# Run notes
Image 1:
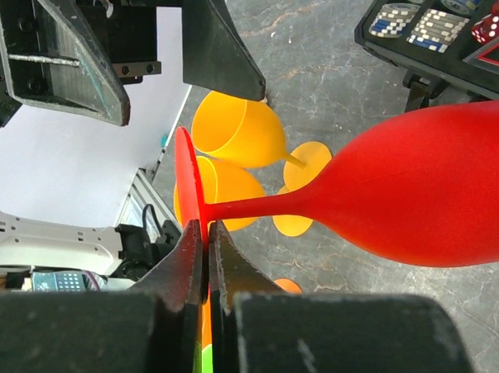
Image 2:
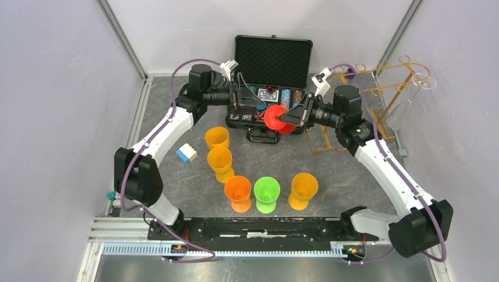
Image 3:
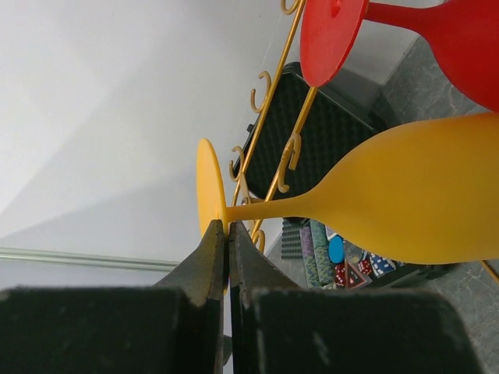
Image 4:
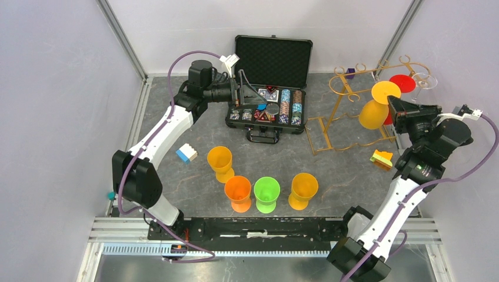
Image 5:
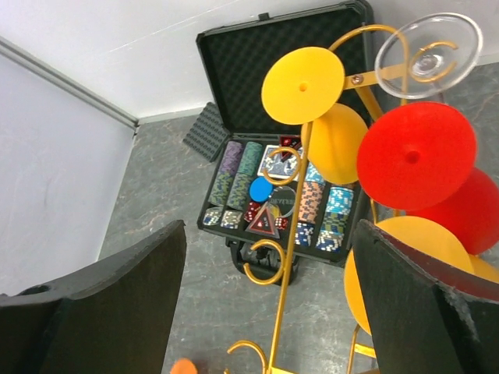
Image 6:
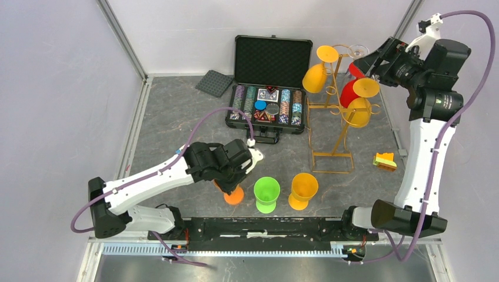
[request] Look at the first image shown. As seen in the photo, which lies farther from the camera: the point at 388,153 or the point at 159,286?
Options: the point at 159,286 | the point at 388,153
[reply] the point at 388,153
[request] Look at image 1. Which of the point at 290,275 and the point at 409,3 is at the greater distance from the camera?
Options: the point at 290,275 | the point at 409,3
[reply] the point at 290,275
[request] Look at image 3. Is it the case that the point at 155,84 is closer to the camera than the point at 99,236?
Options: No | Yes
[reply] Yes
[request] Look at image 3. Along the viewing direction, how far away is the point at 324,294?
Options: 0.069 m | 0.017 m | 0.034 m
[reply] 0.034 m
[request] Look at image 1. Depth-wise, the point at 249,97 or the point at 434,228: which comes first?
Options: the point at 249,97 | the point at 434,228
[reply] the point at 434,228
